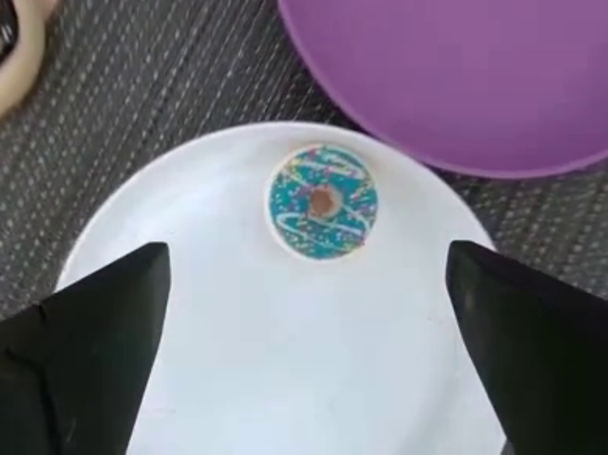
<question>Is the gripper's alignment error with respect to the small teal-iced donut at (321, 200) at most 1.5 cm?</question>
<answer>No.</answer>
<question>Camera directions only: what left/right, up/down and forward/back move takes the small teal-iced donut at (321, 200) to the white plate at (231, 360)? Use centimetres.</question>
<answer>Left: 3.8 cm; down: 7.2 cm; forward: 1.5 cm.</answer>
